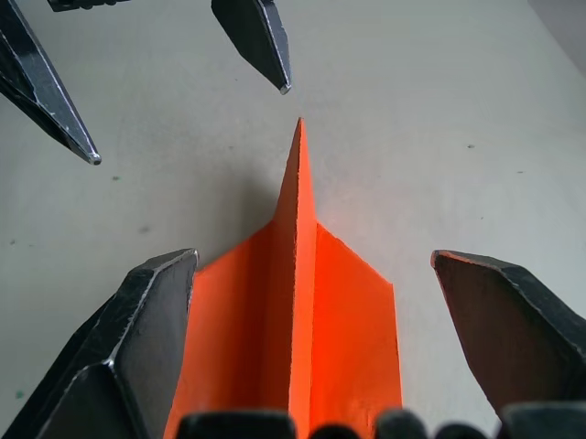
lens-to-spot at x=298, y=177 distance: 142 millimetres
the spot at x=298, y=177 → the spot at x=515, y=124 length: 158 millimetres
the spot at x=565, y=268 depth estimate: 177 millimetres
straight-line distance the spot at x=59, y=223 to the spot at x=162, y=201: 51 millimetres
